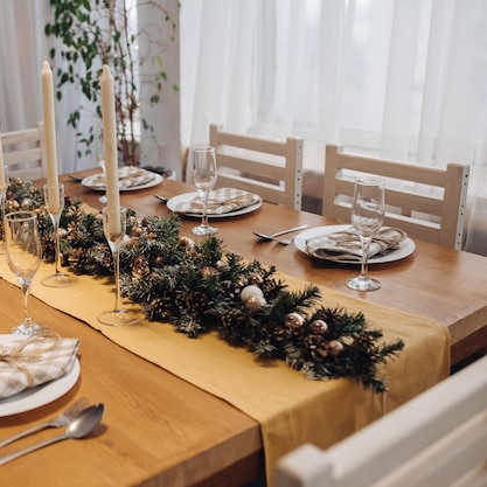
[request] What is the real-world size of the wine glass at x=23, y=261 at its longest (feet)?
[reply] 0.6
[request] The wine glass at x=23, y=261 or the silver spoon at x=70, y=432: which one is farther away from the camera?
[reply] wine glass
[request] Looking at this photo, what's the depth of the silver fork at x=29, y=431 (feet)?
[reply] 4.9
